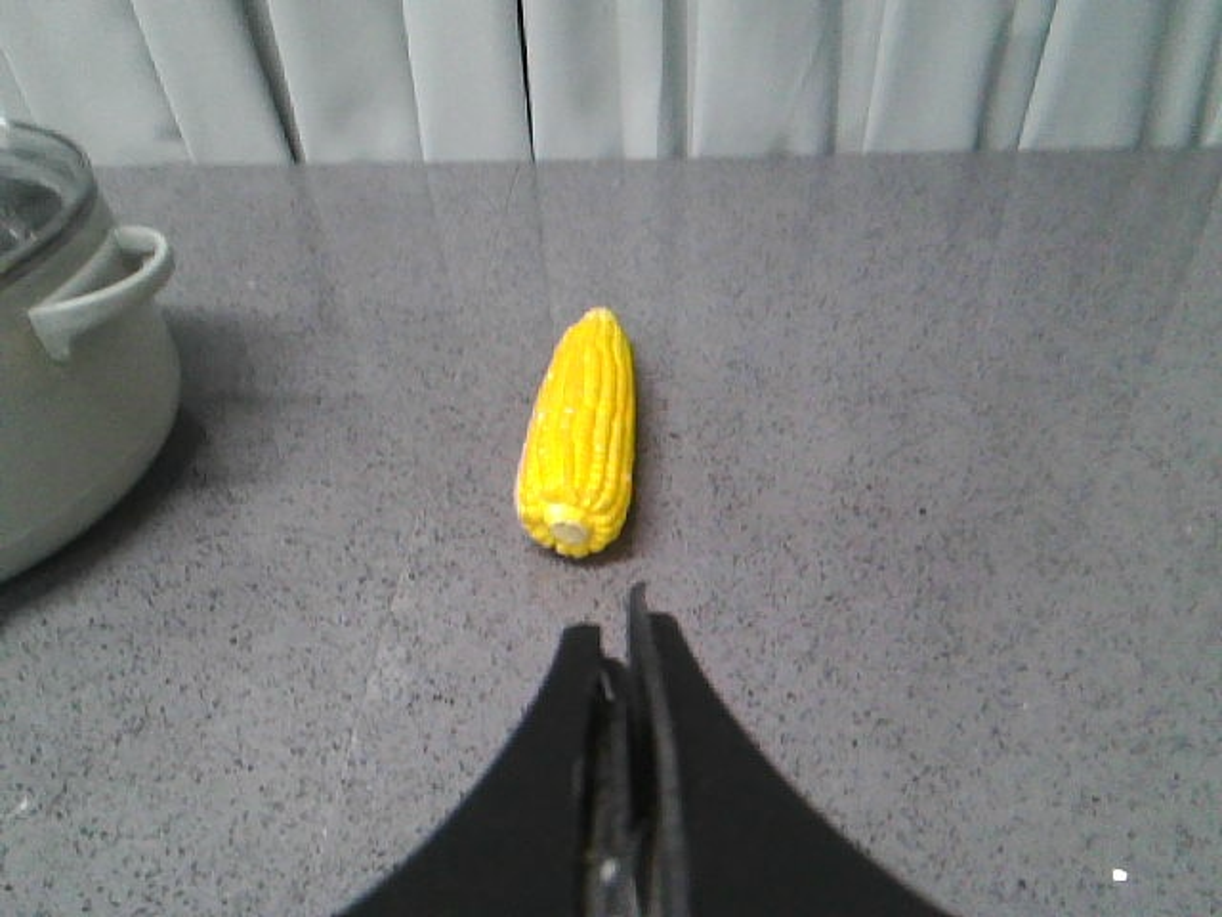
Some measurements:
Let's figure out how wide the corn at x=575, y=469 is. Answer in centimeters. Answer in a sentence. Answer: The width of the corn at x=575, y=469 is 4.8 cm.
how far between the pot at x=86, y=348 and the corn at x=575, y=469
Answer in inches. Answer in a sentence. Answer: Going straight from the pot at x=86, y=348 to the corn at x=575, y=469 covers 8.3 in.
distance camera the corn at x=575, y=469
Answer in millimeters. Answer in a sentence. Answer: From the lens, the corn at x=575, y=469 is about 405 mm away.
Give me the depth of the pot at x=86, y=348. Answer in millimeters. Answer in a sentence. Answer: The pot at x=86, y=348 lies at roughly 398 mm from the camera.
